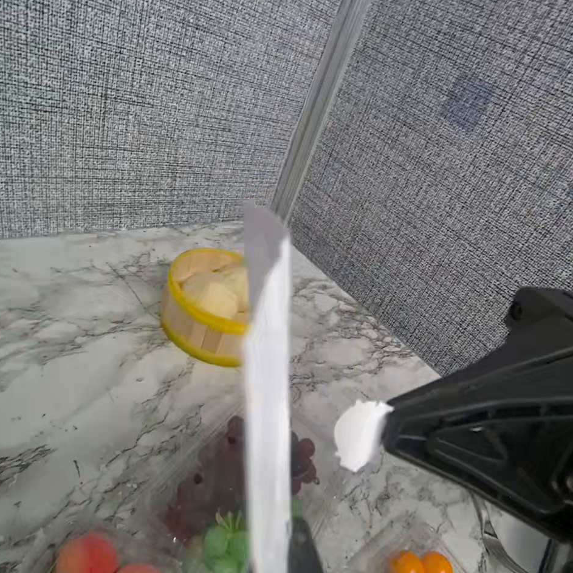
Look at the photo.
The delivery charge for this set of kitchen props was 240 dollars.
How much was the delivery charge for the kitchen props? The delivery charge was 240 dollars.
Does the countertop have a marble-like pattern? Yes, the surface is pale with dark marble-like veins.
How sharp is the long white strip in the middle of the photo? Blurry and out of focus
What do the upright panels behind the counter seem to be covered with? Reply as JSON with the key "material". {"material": "woven fabric"}
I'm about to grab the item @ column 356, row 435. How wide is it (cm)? 1.4
